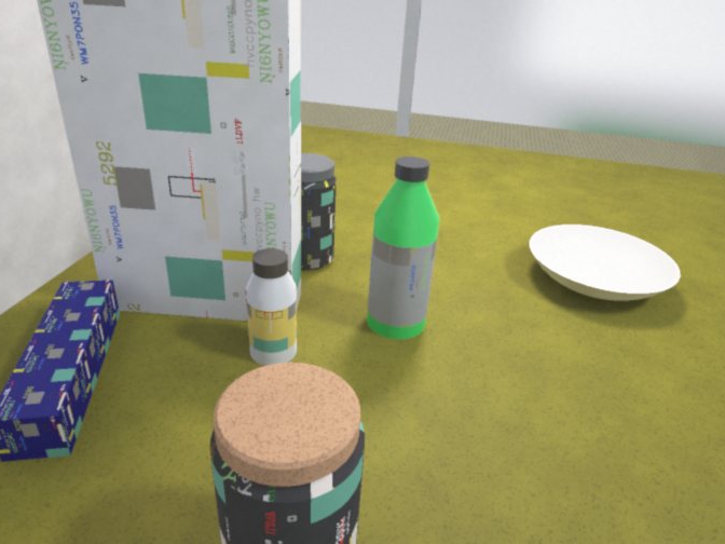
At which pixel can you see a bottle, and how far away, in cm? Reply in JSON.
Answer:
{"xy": [402, 253], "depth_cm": 48.9}

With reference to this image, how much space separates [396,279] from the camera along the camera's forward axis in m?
0.504

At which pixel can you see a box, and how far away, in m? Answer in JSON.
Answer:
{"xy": [56, 375], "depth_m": 0.407}

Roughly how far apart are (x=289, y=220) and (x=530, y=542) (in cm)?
31.2

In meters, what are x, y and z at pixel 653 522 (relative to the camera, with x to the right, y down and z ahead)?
(0.198, 0.171, 0.376)

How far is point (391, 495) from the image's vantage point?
0.382 meters

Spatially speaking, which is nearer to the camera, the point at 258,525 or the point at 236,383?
the point at 258,525

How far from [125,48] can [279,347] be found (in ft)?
0.896

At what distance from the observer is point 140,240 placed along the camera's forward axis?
1.668 feet

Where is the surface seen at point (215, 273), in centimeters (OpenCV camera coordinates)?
(-14.2, 0.2, 52.2)

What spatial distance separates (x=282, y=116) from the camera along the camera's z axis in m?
0.443

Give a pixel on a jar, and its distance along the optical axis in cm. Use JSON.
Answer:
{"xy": [288, 457], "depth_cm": 24.0}

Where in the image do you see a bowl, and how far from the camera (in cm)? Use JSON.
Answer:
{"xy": [603, 262], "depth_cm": 69.1}

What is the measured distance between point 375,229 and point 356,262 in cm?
17.0

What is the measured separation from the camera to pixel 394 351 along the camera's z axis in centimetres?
52.1

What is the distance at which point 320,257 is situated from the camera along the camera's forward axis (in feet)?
2.078

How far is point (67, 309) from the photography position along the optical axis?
18.88 inches

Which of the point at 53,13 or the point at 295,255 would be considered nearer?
the point at 53,13

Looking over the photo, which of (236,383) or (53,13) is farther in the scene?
(53,13)

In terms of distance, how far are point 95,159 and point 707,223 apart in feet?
2.720

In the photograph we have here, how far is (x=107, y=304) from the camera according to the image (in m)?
0.503
